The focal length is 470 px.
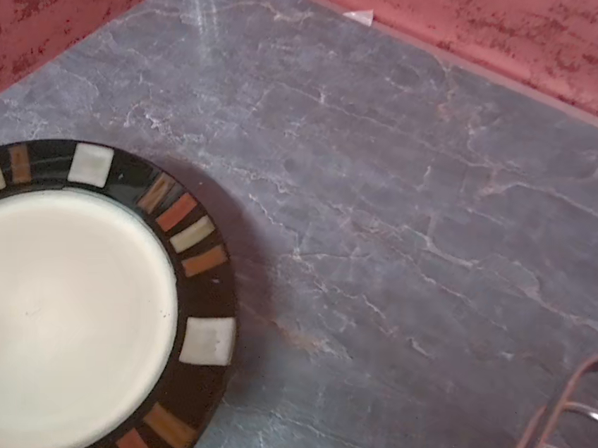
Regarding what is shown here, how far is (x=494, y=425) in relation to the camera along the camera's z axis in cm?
27.3

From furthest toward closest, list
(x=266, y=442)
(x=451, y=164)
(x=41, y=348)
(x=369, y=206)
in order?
1. (x=451, y=164)
2. (x=369, y=206)
3. (x=266, y=442)
4. (x=41, y=348)

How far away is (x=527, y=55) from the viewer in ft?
1.42

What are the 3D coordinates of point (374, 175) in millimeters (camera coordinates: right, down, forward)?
(48, -32, 364)

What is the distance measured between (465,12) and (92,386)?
1.297 ft

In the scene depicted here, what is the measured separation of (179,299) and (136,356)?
37 millimetres

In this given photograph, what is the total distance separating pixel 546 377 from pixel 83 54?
1.442 feet

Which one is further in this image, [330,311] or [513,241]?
[513,241]

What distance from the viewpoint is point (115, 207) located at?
0.28 meters

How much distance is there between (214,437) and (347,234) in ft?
0.49

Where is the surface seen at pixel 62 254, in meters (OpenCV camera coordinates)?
(-0.142, 0.017, 0.261)

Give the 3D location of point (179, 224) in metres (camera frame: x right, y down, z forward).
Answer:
(-0.071, 0.000, 0.274)

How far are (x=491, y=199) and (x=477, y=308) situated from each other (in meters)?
0.08

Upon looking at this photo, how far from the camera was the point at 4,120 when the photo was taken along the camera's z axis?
39.1 cm

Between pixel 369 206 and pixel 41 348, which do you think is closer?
pixel 41 348

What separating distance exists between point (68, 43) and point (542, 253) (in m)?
0.49

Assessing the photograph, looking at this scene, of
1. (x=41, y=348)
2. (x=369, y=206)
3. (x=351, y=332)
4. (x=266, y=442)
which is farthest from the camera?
(x=369, y=206)

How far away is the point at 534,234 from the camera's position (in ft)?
1.12

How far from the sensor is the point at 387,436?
0.869 ft

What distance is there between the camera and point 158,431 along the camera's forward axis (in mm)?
208

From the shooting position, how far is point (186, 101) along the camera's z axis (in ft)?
1.33

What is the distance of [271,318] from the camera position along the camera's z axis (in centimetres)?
29.8

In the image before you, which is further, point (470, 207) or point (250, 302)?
point (470, 207)
